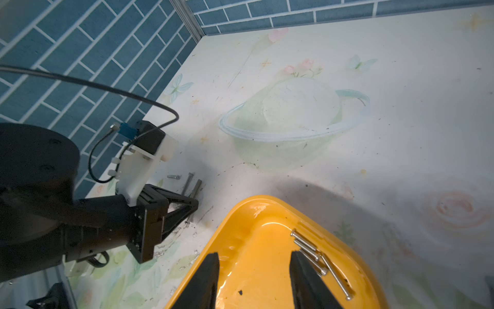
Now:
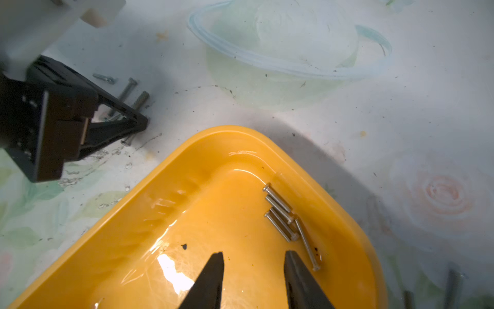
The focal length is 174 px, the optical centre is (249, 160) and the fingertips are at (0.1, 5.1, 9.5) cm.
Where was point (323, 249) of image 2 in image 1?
[349, 278]
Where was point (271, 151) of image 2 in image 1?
[284, 207]
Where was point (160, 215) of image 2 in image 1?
[220, 268]
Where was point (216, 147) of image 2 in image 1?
[250, 210]
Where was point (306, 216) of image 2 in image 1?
[328, 252]
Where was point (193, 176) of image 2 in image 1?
[238, 234]
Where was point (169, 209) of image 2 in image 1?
[225, 263]
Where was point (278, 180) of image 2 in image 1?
[300, 225]
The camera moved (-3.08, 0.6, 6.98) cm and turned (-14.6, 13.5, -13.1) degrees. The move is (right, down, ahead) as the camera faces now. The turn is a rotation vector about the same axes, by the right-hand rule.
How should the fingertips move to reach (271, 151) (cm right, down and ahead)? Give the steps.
Same point in image 1: (284, 207)
Lens distortion: small
Without the rotation = (284, 207) rotated by (14.6, -13.5, 13.1) degrees = (236, 163)
Parallax in x = 236 - 271 = -35 px
Pixels from centre = 236 - 249 = -13 px
Depth = (focal length * move right - pixels from centre * move ahead) / parallax = (174 * (-3.08) - (-13) * 6.98) / (-35) = (-535.92 - (-90.74)) / (-35) = -445.18 / (-35) = 12.7 cm
Right of the camera = (x - centre x) * depth / focal length = (271 - 249) * 12.7 / 174 = 1.6 cm
Down from the camera = (y - centre y) * depth / focal length = (151 - 160) * 12.7 / 174 = -0.7 cm
From the fingertips = (right, down, depth) - fingertips = (1.6, -0.7, 12.7) - (0.1, 5.1, 9.5) = (1.5, -5.8, 3.2) cm
Would the fingertips close on that exact spot? no
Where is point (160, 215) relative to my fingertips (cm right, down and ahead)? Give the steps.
Same point in image 1: (220, 268)
Lens distortion: small
Without the rotation = (220, 268) rotated by (14.6, -13.5, 13.1) degrees = (163, 207)
Parallax in y = 207 - 215 = -8 px, too small to triangulate
Depth: about 16.8 cm
Right of the camera: about -8.6 cm
Down from the camera: about 5.0 cm
From the fingertips = (right, down, depth) - fingertips = (-8.6, 5.0, 16.8) - (0.1, 5.1, 9.5) = (-8.7, -0.1, 7.3) cm
Would the fingertips close on that exact spot? no
